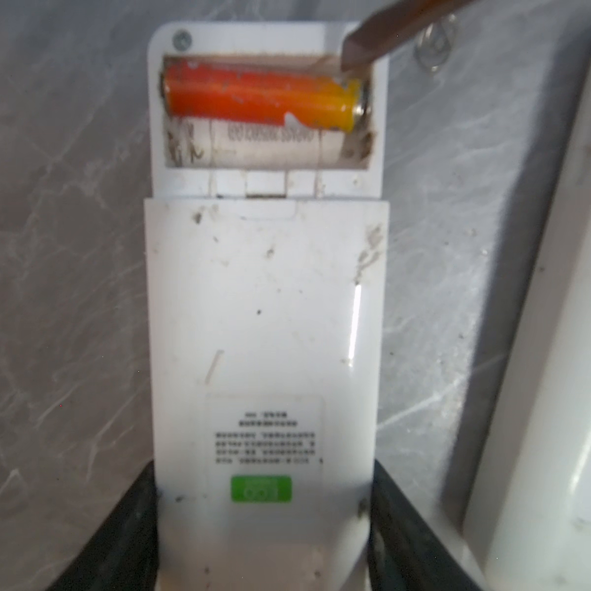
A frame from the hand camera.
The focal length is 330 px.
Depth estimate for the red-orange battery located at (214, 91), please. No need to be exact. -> 0.07 metres
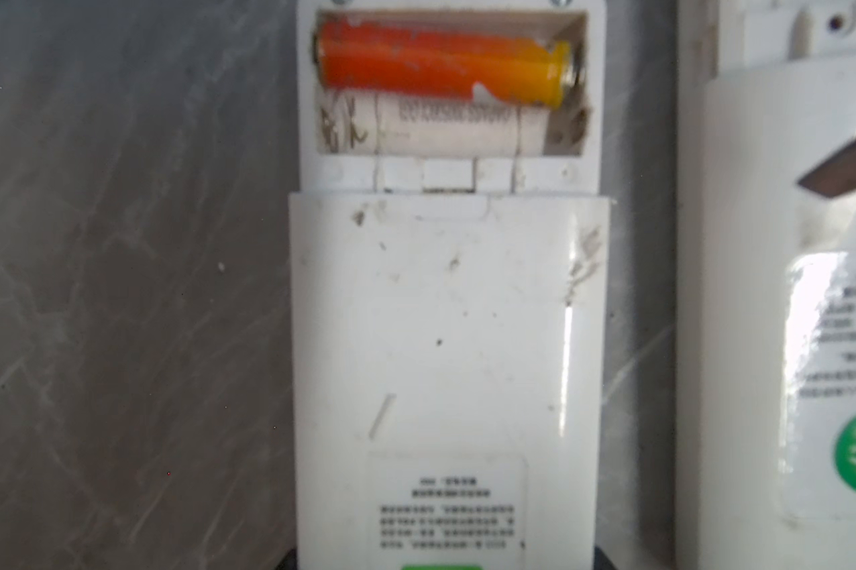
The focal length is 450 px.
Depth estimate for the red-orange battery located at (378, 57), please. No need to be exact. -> 0.07 metres
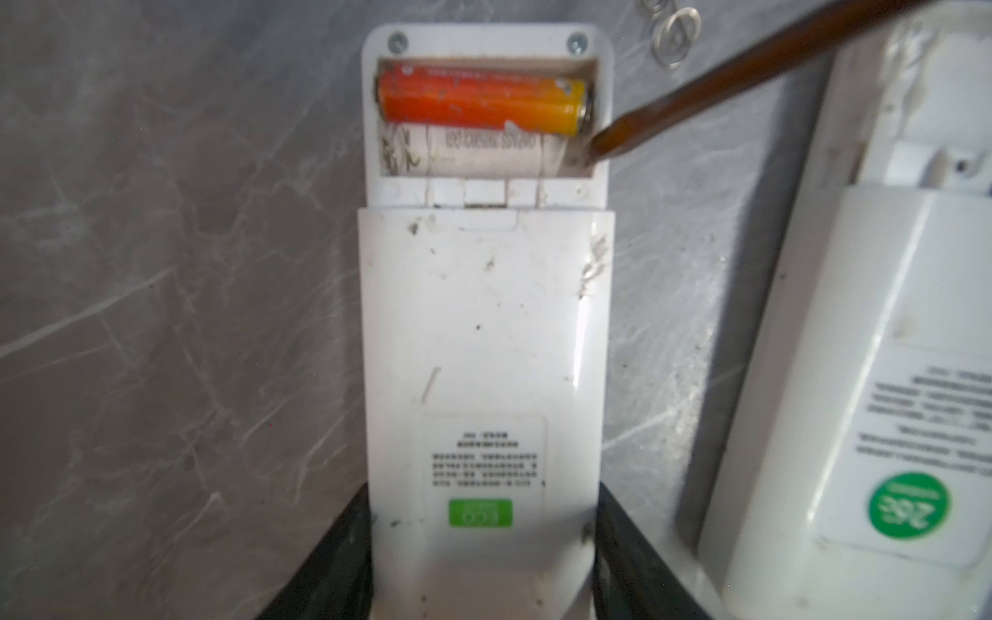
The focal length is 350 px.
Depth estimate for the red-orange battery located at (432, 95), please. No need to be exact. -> 0.07 metres
